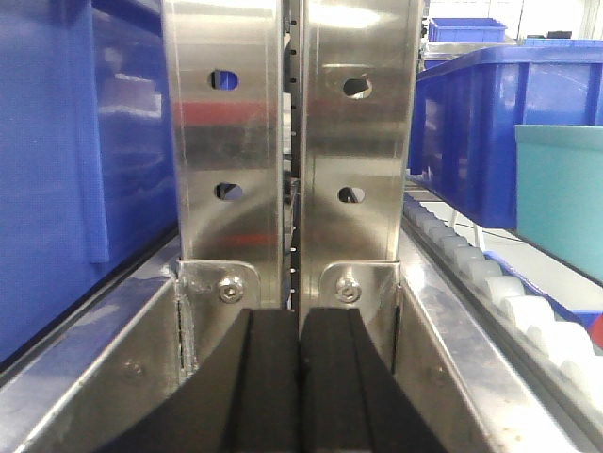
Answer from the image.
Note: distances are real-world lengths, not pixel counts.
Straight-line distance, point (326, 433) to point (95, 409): 12 cm.
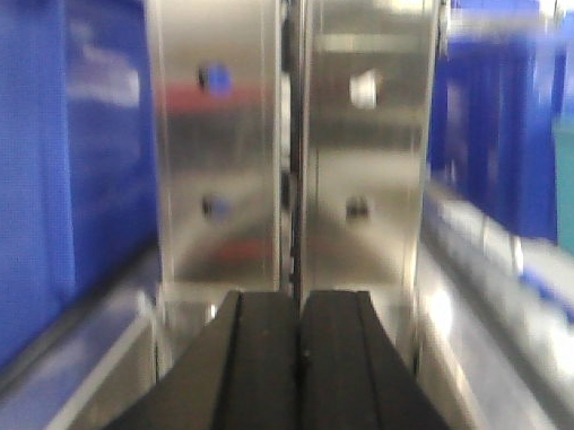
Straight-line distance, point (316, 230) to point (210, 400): 16 cm.
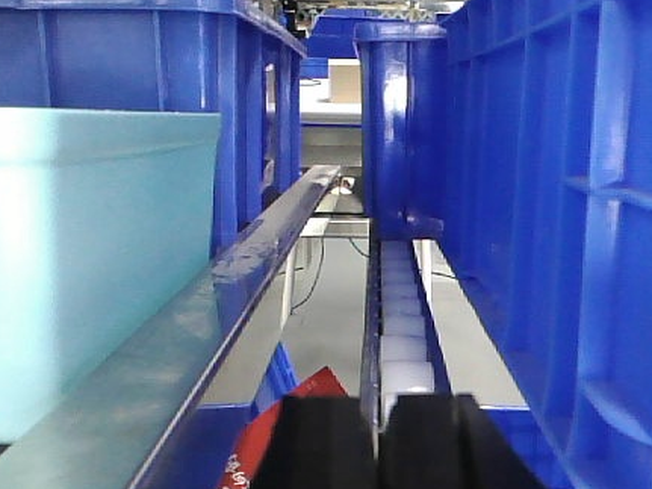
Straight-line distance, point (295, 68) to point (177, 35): 39 cm.
